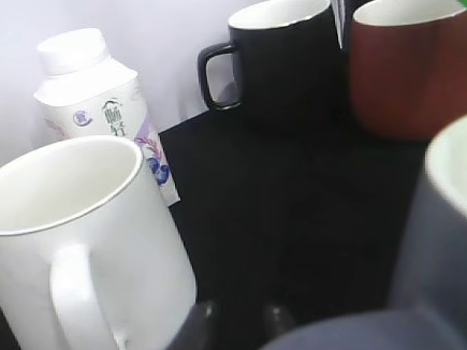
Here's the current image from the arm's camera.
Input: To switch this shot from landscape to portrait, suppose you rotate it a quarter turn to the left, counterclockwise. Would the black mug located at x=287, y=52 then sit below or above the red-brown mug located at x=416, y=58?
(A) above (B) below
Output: B
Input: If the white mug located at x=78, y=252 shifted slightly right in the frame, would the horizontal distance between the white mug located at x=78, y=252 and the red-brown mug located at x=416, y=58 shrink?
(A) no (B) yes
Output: B
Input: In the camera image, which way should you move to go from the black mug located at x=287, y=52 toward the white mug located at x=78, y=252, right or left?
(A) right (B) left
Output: B
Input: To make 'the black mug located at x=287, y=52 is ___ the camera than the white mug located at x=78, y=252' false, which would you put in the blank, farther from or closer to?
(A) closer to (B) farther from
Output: A
